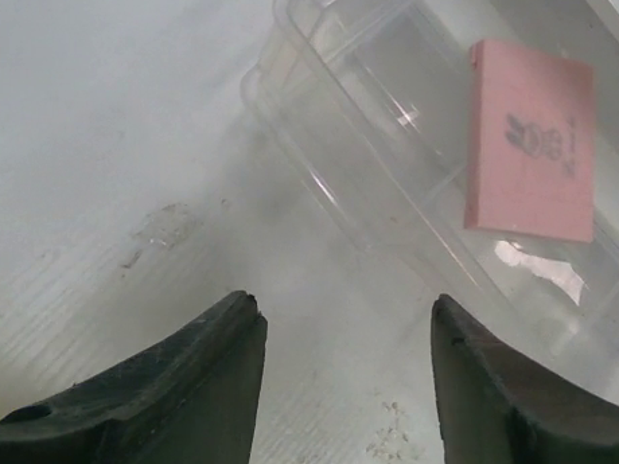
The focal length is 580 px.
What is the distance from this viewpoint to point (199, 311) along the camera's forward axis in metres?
0.26

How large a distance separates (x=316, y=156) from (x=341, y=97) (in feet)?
0.11

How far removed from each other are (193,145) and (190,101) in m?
0.02

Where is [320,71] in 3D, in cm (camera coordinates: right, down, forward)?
(0.6, -8.0, 29.1)

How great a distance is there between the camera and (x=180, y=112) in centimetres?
26.9

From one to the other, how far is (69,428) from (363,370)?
21.8 centimetres

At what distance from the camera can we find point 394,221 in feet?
0.95

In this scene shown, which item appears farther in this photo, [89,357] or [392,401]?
[392,401]

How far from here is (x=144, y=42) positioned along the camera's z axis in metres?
0.27

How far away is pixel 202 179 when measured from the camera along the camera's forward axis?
0.877ft

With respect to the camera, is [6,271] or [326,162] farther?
[326,162]

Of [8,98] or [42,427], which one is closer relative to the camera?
[42,427]

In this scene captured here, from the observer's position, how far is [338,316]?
274mm

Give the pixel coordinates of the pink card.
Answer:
(528, 137)

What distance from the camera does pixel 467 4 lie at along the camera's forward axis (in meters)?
0.32

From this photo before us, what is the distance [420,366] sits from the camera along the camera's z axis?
0.925 ft

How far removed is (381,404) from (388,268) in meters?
0.07

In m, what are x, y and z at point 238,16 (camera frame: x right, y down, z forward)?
(-0.033, -0.103, 0.283)
